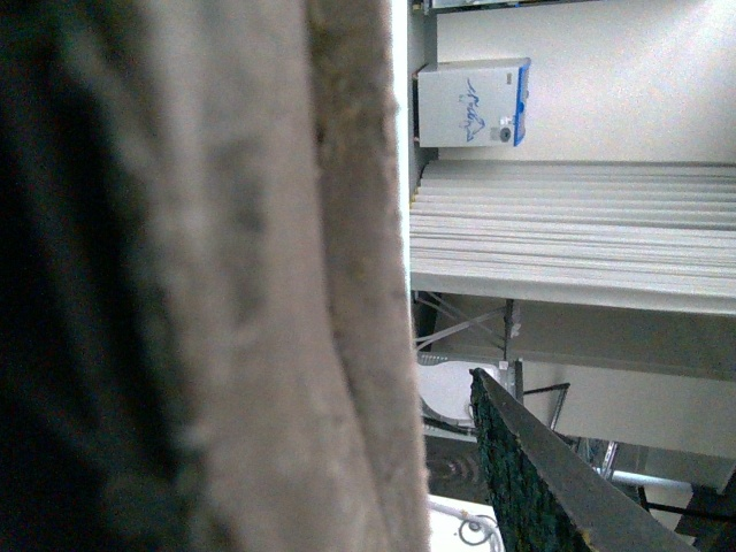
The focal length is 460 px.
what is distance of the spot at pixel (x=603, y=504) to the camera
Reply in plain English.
Along the camera's viewing axis, the spot at pixel (x=603, y=504) is 6.4 cm out.
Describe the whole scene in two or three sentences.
A large, blurry grey-beige object with a dark area beside it fills the left side of the view. To the right is a pale room with a white box bearing blue markings, a set of long white slats and some thin bars. A dark, rough-textured wedge pokes in from the bottom.
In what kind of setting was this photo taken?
It was taken indoors, in a room with pale walls.
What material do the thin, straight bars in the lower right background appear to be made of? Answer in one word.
Metal
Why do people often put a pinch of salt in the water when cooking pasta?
Salt seasons the pasta as it absorbs the water.
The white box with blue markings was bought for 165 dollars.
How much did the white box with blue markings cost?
165 dollars
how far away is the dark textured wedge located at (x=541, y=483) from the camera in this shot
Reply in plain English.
The range from the camera to the dark textured wedge located at (x=541, y=483) is 7.0 cm.
